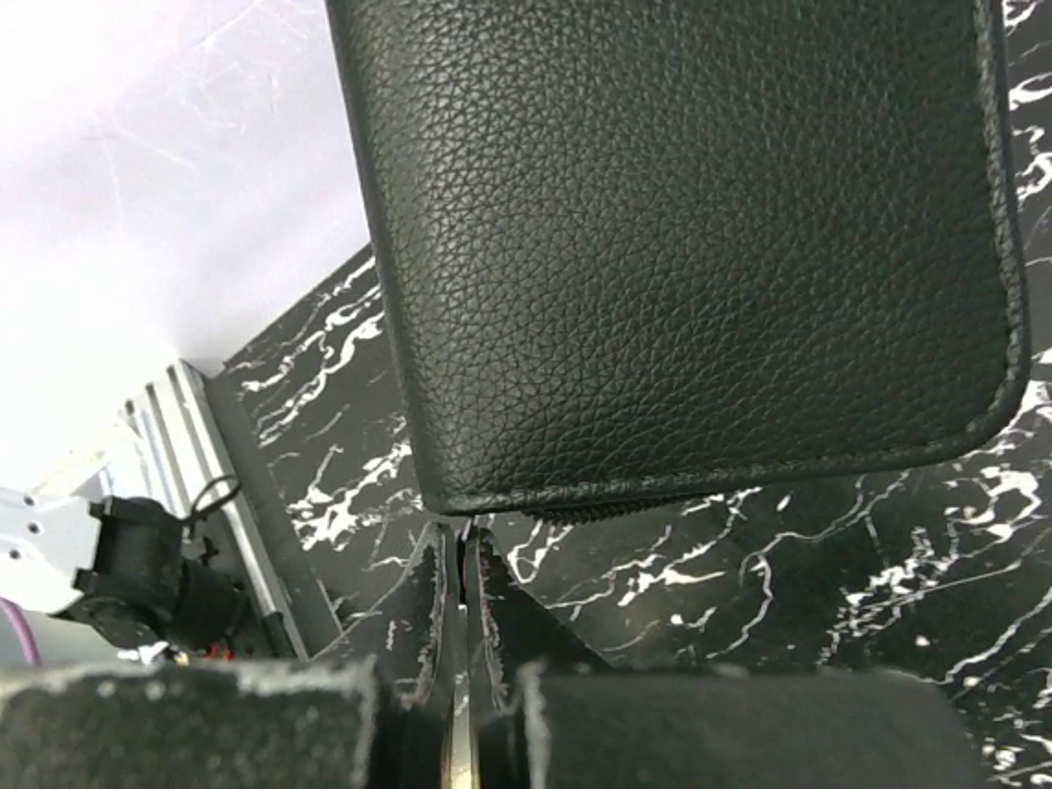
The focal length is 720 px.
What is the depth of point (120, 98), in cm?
57.4
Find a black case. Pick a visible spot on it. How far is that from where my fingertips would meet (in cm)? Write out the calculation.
Where the fingertips would meet: pixel (462, 543), depth ≈ 14.9 cm
Black case: pixel (697, 240), depth ≈ 12.2 cm
Forward = object depth − fingertip depth = 12.2 − 14.9 = -2.7 cm
Right of the fingertips ≈ 4.0 cm
Down from the fingertips ≈ -5.5 cm
Straight-line distance = √(forward² + right² + down²) = √((-2.7)² + 4.0² + (-5.5)²) = 7.3 cm
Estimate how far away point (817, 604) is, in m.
0.401
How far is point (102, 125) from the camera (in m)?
0.581
